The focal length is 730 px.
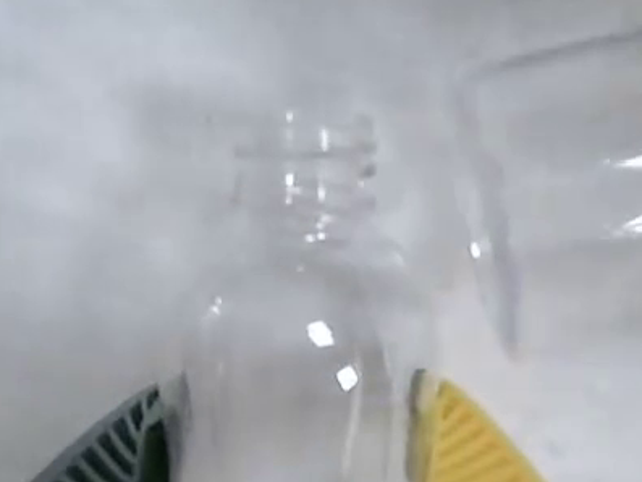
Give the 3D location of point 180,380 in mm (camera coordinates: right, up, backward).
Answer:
(-27, -27, -138)

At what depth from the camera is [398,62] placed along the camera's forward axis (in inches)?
4.87

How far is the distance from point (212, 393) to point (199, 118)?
0.166ft

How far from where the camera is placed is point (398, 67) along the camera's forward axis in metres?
0.12

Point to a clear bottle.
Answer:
[304, 342]

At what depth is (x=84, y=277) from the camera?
0.437ft

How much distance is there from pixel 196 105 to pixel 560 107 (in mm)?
60

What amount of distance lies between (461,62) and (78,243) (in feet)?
0.24

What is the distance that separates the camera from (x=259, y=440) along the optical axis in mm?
133

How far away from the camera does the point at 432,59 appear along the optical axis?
0.12m

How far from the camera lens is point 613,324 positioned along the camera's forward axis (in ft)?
0.43

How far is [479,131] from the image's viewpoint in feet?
0.41

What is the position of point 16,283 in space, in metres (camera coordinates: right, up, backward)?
(-0.057, -0.008, -0.134)

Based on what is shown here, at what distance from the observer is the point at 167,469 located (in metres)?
0.12

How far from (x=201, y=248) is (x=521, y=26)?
0.07 metres
